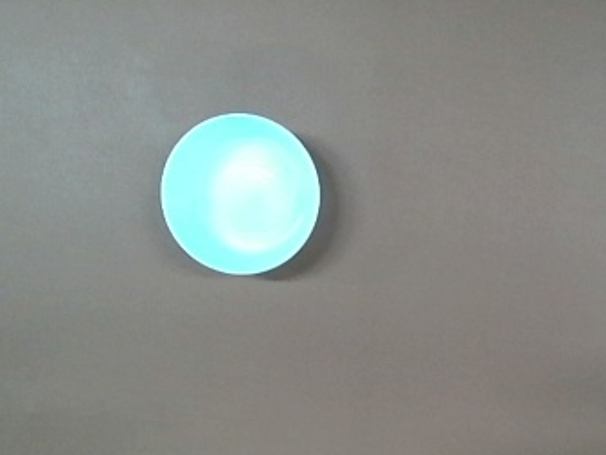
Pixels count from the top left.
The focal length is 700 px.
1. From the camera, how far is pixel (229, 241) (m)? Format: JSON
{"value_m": 0.573}
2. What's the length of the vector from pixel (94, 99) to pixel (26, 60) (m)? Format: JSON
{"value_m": 0.063}
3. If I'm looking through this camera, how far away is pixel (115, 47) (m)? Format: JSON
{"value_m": 0.597}
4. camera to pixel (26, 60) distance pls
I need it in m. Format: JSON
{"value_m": 0.608}
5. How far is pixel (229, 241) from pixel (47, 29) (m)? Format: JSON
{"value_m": 0.223}
